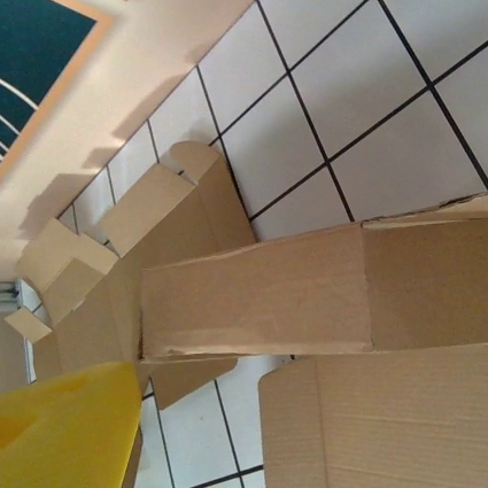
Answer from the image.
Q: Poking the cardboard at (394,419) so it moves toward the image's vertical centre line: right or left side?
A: Right
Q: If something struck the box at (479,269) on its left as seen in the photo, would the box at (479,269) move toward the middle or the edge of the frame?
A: The edge
